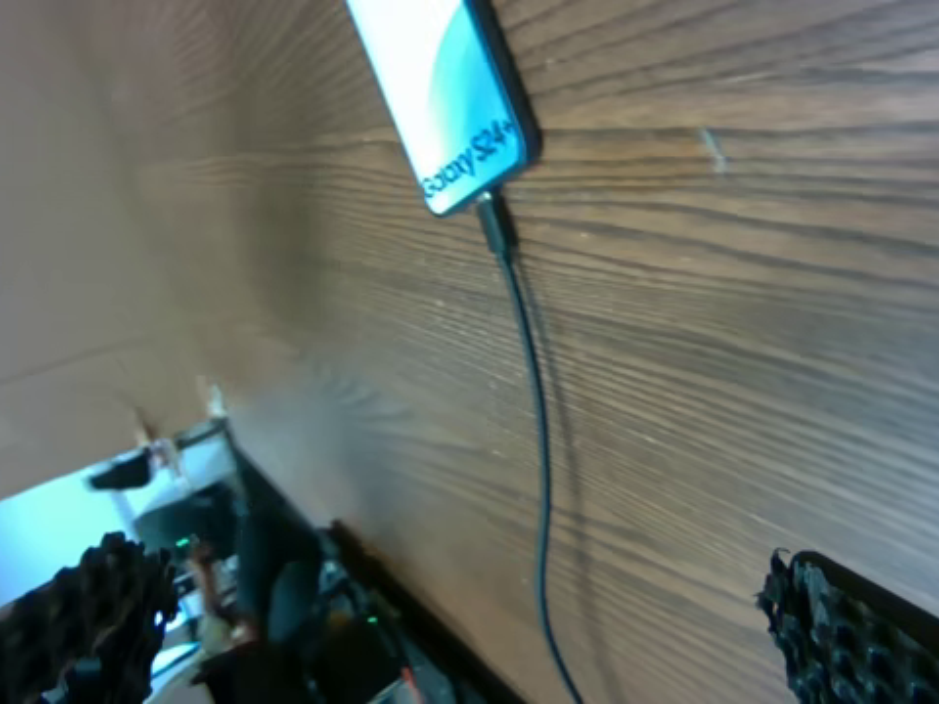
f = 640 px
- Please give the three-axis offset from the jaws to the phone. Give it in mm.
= left by 19, up by 78, forward by 184
